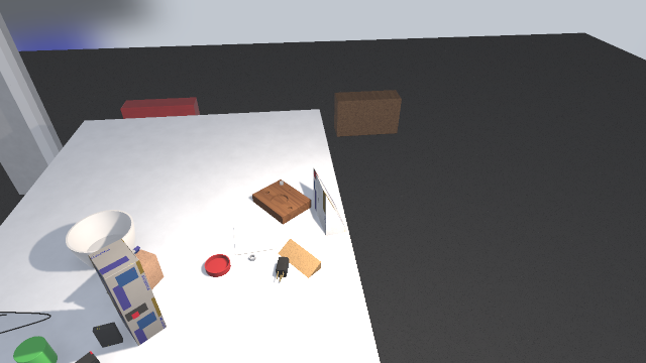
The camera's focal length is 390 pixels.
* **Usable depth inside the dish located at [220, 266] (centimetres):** 1
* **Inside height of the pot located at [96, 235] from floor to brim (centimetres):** 7
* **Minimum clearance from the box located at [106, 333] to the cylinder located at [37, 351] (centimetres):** 8
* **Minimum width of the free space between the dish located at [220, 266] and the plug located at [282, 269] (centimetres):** 12
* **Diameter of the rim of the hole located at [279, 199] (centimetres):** 5
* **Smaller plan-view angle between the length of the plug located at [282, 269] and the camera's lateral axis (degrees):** 85
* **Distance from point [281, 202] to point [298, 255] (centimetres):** 21
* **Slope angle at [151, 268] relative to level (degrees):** 90
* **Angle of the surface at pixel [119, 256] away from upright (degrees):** 90
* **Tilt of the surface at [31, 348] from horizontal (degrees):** 0
